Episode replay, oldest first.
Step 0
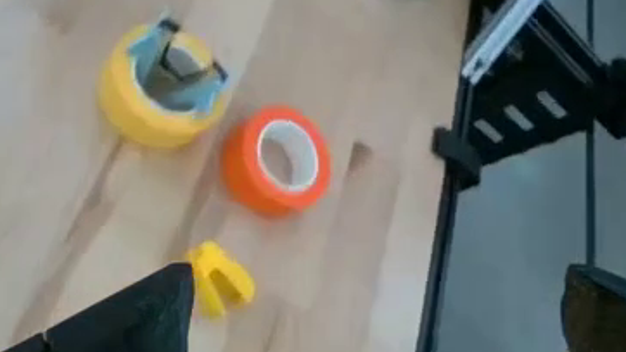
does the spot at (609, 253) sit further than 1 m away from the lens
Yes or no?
yes
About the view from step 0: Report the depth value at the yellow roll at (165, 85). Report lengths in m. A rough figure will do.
I'd say 0.28 m.
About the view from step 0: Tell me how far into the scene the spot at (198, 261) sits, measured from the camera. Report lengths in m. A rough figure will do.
The spot at (198, 261) sits about 0.28 m away.
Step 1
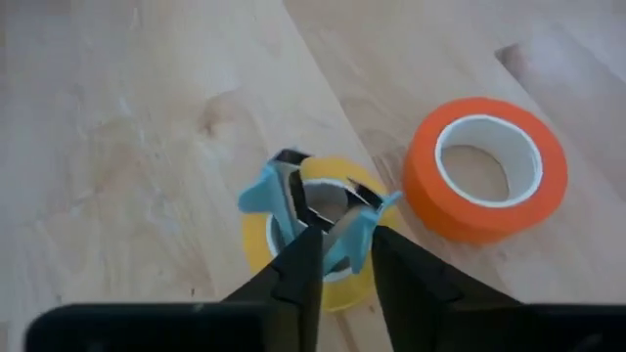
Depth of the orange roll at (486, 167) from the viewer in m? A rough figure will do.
Close to 0.15 m.
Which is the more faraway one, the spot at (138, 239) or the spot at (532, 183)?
The spot at (138, 239) is deeper.
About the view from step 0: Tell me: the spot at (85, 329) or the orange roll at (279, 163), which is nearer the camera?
It's the spot at (85, 329).
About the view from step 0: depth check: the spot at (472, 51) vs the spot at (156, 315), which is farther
The spot at (472, 51), I'd say.
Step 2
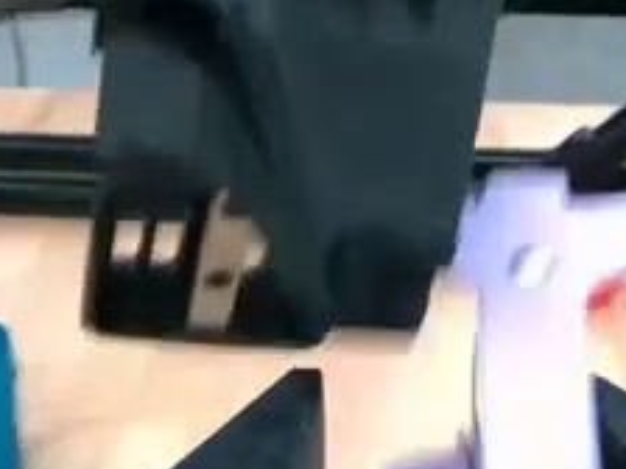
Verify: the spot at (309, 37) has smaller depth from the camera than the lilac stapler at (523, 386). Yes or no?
no
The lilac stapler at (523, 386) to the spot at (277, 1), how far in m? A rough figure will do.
Looks like 0.06 m.
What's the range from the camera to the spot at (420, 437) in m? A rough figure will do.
It's about 0.41 m away.
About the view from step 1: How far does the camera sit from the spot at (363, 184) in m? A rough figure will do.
About 0.13 m.
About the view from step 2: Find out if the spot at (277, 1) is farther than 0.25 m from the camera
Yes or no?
no
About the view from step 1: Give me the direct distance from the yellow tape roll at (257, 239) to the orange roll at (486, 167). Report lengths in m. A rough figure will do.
~0.11 m
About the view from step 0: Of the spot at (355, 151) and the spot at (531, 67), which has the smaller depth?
Closer: the spot at (355, 151)
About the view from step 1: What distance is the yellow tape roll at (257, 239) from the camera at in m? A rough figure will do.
It's 0.12 m away.
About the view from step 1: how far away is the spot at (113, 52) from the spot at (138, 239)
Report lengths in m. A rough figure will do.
Straight line: 0.13 m.
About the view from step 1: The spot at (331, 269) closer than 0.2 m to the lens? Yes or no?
yes
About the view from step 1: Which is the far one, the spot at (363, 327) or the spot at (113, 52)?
Probably the spot at (113, 52).
